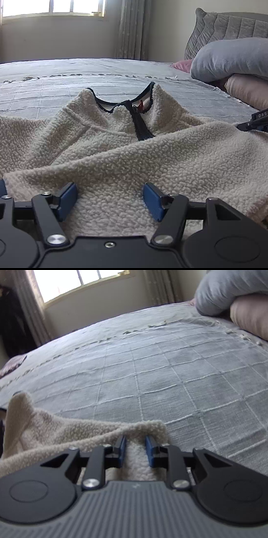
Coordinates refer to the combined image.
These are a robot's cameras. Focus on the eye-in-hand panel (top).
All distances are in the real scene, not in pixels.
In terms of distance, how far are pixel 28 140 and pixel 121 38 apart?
225.8 centimetres

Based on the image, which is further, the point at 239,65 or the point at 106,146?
the point at 239,65

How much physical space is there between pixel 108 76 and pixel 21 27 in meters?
1.821

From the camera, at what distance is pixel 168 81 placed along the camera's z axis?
0.768 meters

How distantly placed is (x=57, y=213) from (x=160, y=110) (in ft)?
0.801

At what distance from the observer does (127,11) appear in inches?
76.15

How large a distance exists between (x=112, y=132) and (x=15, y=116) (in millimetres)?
196

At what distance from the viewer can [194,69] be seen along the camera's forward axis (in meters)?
0.996

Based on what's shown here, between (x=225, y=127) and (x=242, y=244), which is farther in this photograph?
(x=225, y=127)

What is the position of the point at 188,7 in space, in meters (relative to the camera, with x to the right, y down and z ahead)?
(0.665, -1.422, 1.622)

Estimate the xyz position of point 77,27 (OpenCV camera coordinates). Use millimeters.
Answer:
(-659, -1349, 1923)

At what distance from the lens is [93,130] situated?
243mm

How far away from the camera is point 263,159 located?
0.750ft

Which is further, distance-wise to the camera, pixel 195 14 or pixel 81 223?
pixel 195 14

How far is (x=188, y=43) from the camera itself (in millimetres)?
1606

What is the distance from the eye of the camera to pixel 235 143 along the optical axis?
9.72 inches

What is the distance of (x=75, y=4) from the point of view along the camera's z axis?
6.123ft
